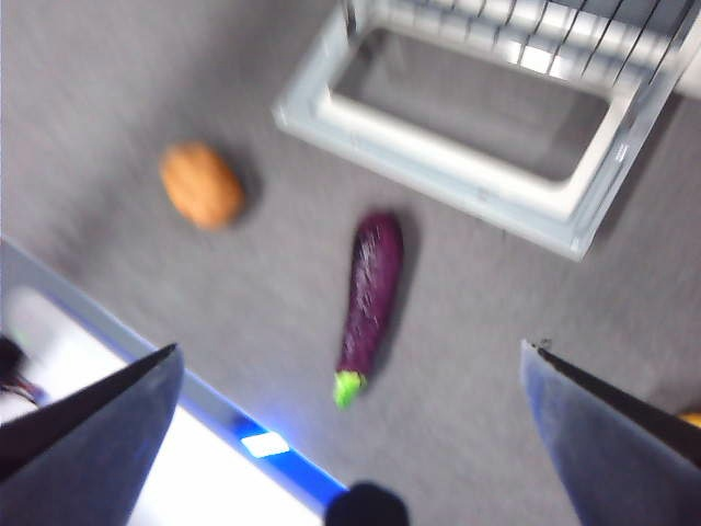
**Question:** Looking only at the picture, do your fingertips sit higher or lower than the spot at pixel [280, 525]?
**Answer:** Higher

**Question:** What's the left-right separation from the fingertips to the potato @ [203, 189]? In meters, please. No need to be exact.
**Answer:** Left: 0.14 m

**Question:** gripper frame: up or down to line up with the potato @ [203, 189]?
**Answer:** Down

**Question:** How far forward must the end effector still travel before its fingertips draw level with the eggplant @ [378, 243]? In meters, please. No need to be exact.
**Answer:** 0.28 m

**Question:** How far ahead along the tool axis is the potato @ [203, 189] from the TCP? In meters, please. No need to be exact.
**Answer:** 0.33 m

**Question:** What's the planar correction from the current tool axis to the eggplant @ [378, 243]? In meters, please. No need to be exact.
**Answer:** Right: 0.02 m; down: 0.06 m

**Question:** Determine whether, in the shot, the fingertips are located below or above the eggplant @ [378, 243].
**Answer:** Below

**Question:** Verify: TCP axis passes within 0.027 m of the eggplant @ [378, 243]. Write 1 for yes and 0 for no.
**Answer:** 0

